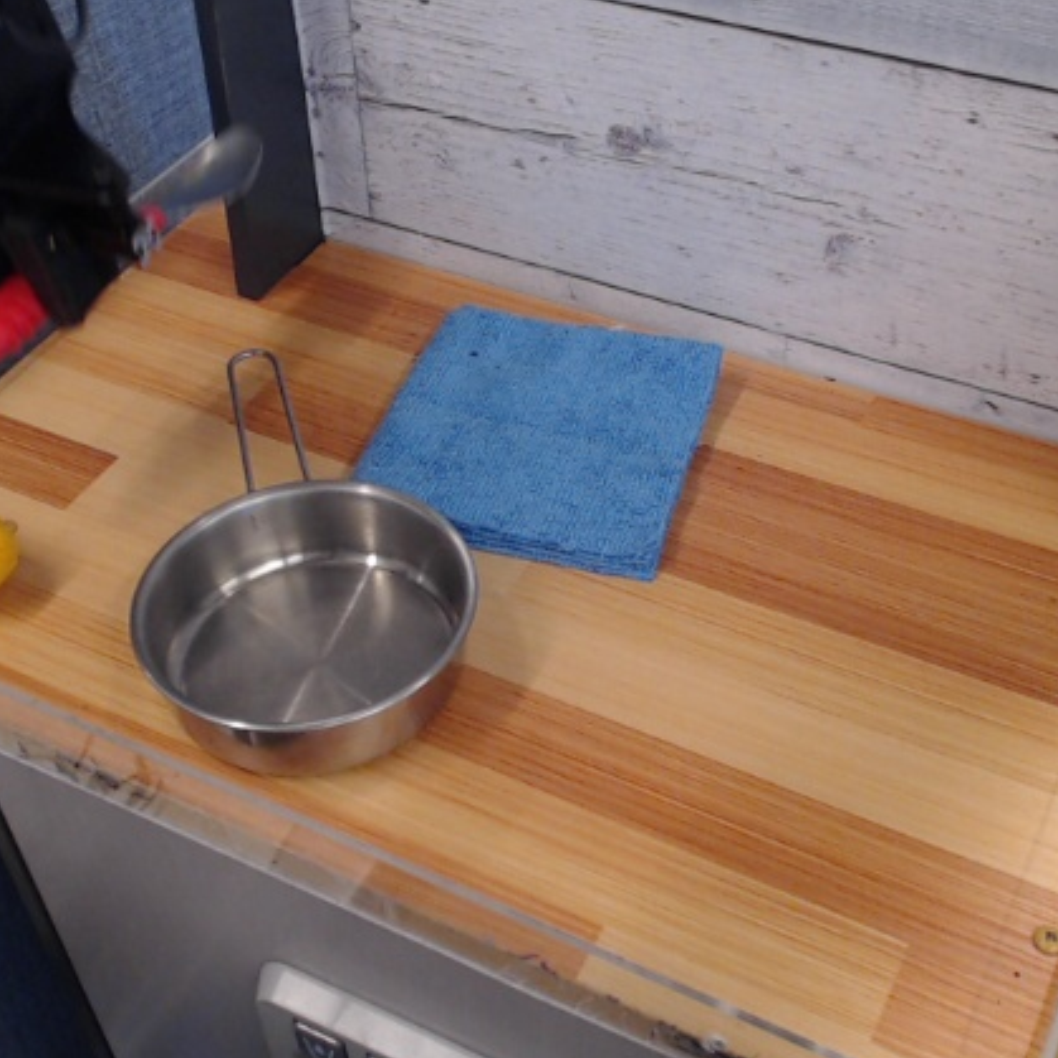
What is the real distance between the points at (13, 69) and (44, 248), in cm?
4.7
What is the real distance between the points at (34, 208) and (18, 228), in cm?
0.7
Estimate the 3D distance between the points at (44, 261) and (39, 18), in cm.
6.4
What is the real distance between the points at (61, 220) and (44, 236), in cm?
0.8
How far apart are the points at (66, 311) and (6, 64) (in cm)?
7.6
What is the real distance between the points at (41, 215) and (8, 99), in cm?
3.2
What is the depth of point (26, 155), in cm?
41.3
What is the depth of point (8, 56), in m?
0.400
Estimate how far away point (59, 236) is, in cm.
42.4
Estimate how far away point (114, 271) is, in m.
0.467
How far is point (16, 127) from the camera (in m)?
0.412
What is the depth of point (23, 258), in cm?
43.1
